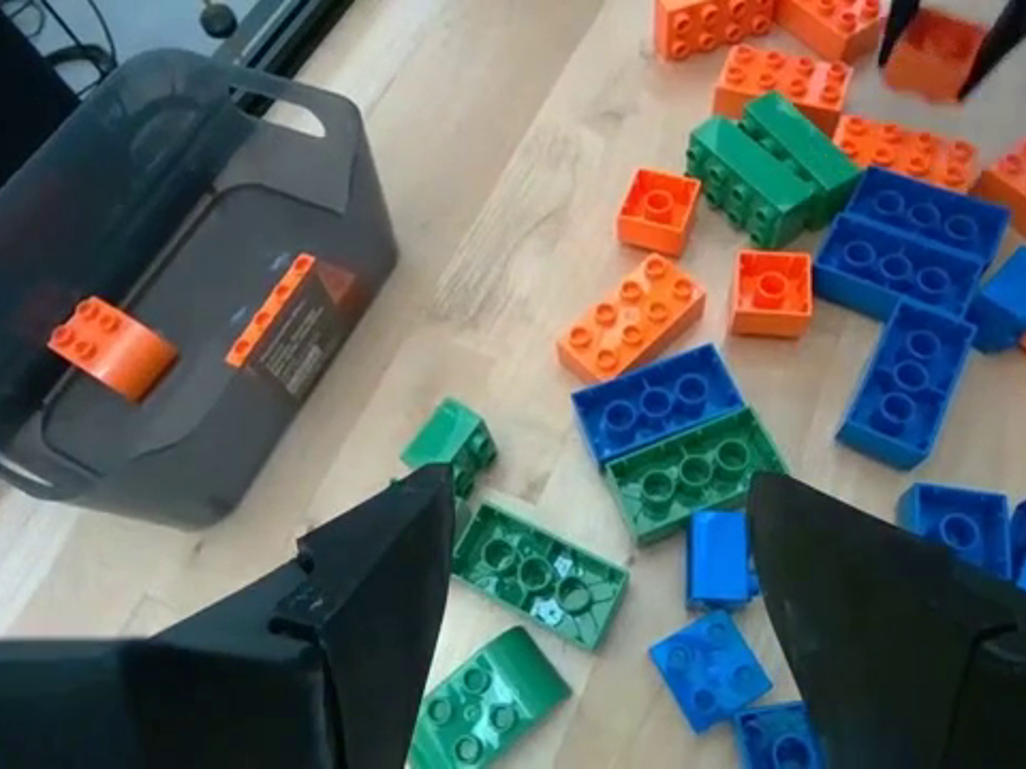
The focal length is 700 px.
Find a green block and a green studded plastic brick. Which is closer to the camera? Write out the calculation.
Green block: pixel (757, 191), depth: about 31.7 cm
Green studded plastic brick: pixel (520, 565), depth: about 27.1 cm
Depths: 27.1 < 31.7
Answer: green studded plastic brick
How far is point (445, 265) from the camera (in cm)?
35.9
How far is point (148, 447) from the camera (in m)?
0.332
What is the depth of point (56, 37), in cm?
182.4
